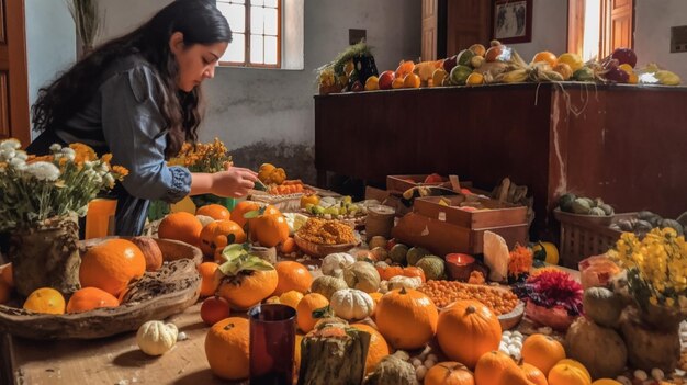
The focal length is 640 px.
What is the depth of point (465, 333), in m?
1.273
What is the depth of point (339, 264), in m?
1.877
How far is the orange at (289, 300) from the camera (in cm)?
149.1
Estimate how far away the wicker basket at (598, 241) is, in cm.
264.6
